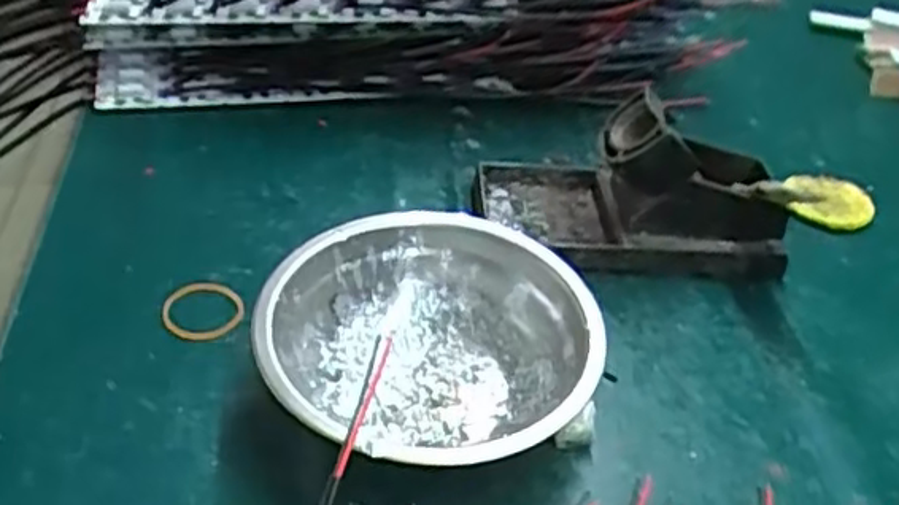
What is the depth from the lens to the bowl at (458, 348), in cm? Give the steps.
Edges: (250, 337), (606, 337)
Actual size across the view ≈ 13.7 cm
Apparent size = 606 − 250 = 356 px
Focal length ≈ 920 px
Depth = focal length × actual size ÷ apparent size = 920 × 13.7 ÷ 356 = 35.4 cm
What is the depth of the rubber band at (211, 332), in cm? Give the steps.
Edges: (160, 311), (245, 311)
Actual size across the view ≈ 3.6 cm
Apparent size = 245 − 160 = 85 px
Depth = focal length × actual size ÷ apparent size = 920 × 3.6 ÷ 85 = 39.0 cm
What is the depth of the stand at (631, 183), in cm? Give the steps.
Edges: (471, 194), (788, 216)
Actual size across the view ≈ 15.7 cm
Apparent size = √((788 − 471)² + (216 − 194)²) = 318 px
Depth = focal length × actual size ÷ apparent size = 920 × 15.7 ÷ 318 = 45.4 cm
